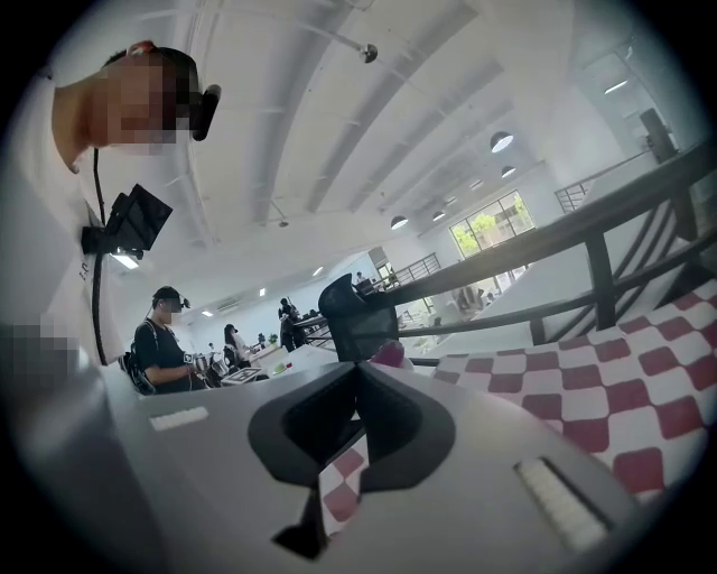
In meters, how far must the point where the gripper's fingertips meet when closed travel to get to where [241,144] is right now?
3.39

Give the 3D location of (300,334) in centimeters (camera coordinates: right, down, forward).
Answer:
(-95.3, 83.5, 261.5)

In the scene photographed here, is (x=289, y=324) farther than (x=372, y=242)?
No

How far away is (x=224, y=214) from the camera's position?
9.654 ft

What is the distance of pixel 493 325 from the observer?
520mm

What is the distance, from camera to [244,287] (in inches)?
143.70

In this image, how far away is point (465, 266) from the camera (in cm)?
52.7

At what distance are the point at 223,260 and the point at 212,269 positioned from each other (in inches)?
13.68

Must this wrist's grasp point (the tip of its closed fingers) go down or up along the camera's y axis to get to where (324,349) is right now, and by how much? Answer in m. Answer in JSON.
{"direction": "down", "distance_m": 0.561}

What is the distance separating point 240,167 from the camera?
2.26 m

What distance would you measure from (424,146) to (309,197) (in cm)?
333.5

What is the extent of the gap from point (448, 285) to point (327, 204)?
485.5 cm

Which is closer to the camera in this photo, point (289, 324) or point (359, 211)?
point (289, 324)

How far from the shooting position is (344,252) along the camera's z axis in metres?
5.00

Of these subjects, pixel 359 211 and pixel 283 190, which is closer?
pixel 283 190

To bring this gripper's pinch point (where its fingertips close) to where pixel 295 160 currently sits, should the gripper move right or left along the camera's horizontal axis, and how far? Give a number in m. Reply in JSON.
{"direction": "left", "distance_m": 1.249}

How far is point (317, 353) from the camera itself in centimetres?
143.3

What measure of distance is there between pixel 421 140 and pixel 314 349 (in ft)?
15.80

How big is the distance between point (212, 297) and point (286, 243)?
7.511 feet

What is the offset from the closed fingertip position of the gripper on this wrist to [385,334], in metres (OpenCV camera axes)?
(0.119, 0.163, 0.585)

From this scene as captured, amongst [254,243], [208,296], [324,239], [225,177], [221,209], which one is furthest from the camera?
[324,239]

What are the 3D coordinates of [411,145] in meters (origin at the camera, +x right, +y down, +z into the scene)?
(1.302, -3.440, 3.420)

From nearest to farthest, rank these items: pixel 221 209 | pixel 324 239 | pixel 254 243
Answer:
pixel 221 209
pixel 254 243
pixel 324 239

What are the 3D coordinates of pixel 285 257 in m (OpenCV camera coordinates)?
(-1.951, -0.689, 4.215)

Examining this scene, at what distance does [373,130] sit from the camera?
2776 mm

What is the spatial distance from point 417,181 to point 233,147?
4.99 metres

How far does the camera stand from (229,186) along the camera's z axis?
2.44 meters
